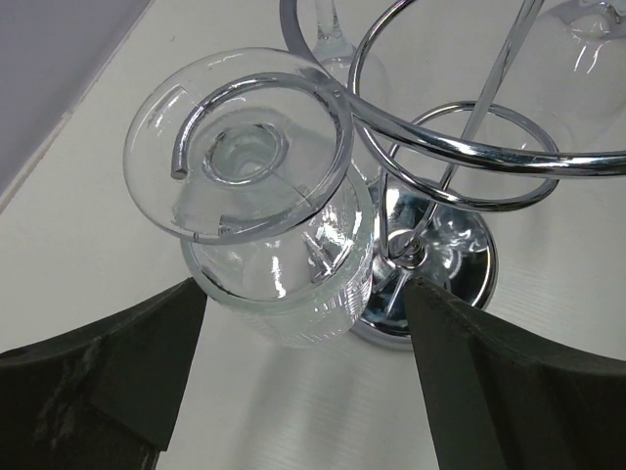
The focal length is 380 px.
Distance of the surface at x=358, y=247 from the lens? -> ~0.124 m
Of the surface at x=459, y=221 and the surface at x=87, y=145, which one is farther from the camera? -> the surface at x=87, y=145
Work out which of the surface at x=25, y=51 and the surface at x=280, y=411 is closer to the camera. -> the surface at x=280, y=411
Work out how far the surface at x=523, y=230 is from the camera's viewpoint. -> ~0.324 m
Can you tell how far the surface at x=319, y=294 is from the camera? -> ~0.123 m
